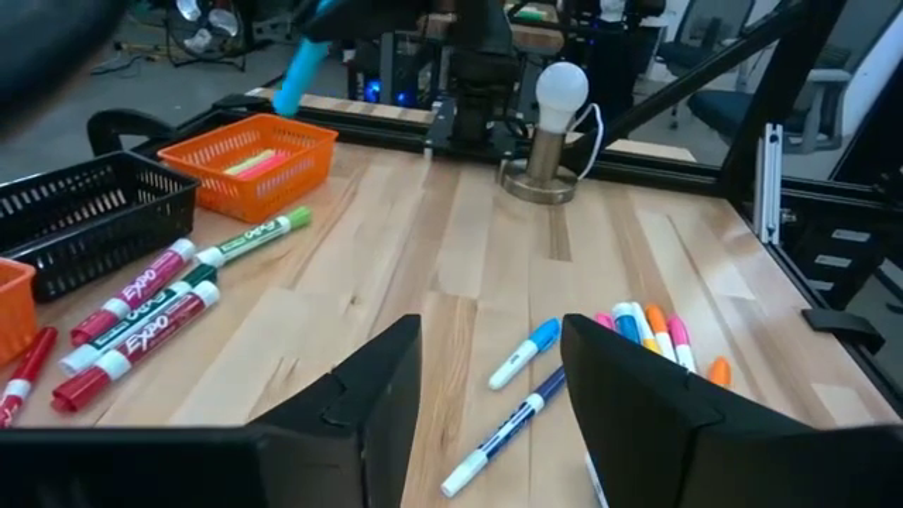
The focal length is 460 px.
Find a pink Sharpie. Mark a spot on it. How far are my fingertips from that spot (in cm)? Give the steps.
Where the fingertips would meet: at (496, 338), depth ~ 11.0 cm
Pink Sharpie: at (167, 265), depth ~ 37.0 cm
Ahead = object depth - fingertip depth = 37.0 - 11.0 = 26.0 cm
Right of the fingertips ~ -24.4 cm
Down from the fingertips ~ -1.3 cm
Distance = sqrt(ahead**2 + right**2 + down**2) = sqrt(26.0**2 + (-24.4)**2 + (-1.3)**2) = 35.7 cm
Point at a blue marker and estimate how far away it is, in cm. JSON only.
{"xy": [538, 400], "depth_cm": 30.2}
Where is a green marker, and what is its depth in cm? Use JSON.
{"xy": [284, 225], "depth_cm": 44.0}
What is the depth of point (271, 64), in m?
4.003
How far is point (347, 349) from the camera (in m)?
0.336
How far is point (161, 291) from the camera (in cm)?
36.3
